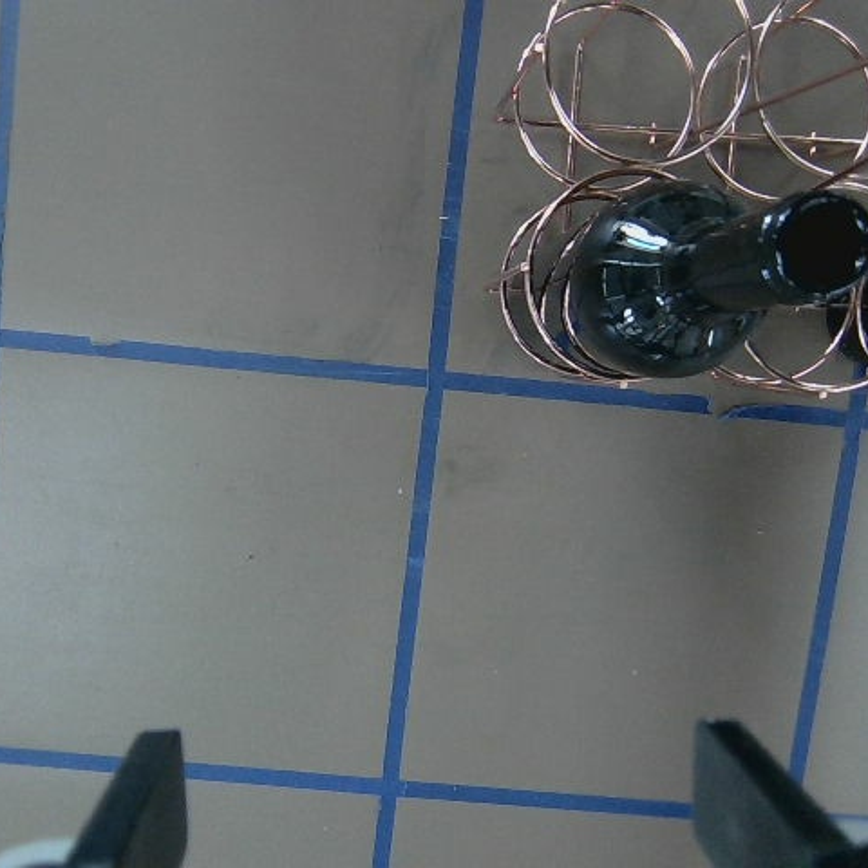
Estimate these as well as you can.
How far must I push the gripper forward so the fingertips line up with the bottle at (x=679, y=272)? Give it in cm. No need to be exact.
Estimated 12 cm.
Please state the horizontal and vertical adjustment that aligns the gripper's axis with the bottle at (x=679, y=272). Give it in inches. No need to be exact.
You'd move 3 in right and 4 in up.
